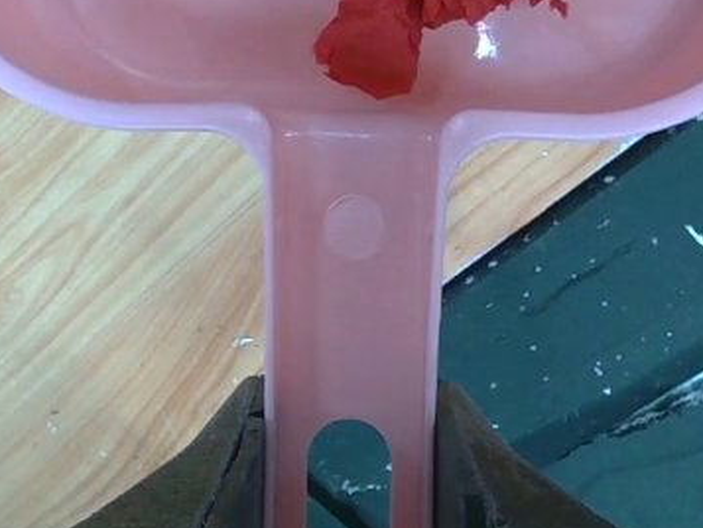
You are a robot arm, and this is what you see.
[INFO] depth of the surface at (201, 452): 4.2 in
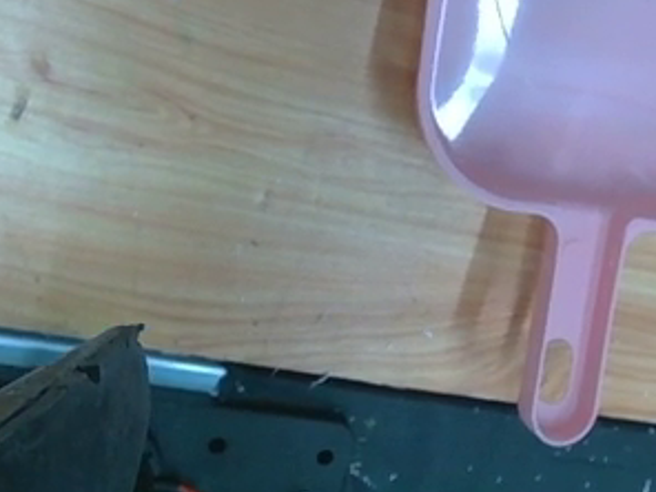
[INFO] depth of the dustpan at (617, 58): 13.2 in
